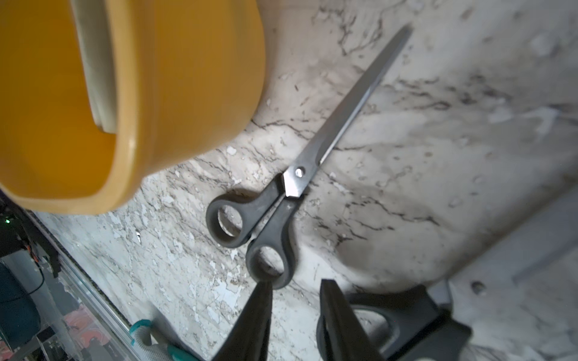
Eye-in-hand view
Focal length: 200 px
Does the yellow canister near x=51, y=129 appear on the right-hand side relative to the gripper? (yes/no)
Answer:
no
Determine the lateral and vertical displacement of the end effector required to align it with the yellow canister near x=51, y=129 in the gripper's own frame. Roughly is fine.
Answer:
left 0.15 m, up 0.06 m
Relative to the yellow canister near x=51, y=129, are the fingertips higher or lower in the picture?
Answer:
lower
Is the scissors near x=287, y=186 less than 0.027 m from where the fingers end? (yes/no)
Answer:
no
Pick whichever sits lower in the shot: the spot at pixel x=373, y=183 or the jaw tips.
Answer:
the jaw tips
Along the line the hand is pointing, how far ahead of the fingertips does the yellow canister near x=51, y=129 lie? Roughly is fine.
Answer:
0.06 m
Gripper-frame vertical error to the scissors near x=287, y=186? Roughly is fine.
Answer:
up 0.04 m
